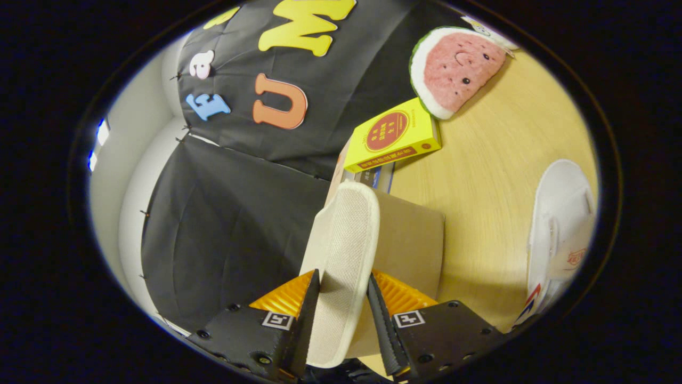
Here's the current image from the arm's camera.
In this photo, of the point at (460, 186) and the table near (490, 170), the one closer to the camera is the table near (490, 170).
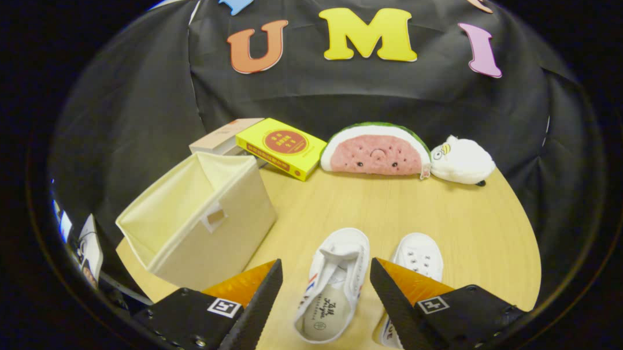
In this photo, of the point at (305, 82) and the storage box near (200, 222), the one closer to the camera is the storage box near (200, 222).
